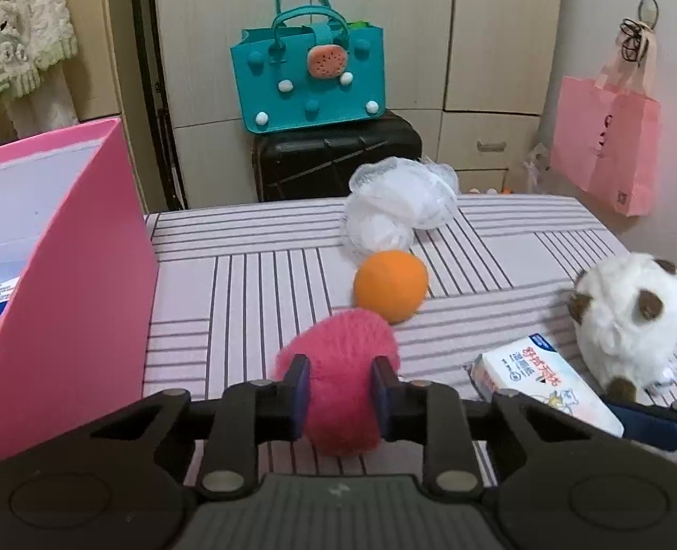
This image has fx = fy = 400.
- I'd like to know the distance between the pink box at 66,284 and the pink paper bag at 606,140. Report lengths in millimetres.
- 964 millimetres
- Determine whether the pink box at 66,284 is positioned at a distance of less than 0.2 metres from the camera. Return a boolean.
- true
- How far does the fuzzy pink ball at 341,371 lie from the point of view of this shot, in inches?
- 5.1 inches
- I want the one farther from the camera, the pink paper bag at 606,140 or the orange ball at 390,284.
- the pink paper bag
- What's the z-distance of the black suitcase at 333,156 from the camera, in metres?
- 0.773 metres
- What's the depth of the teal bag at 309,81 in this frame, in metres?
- 0.712 metres
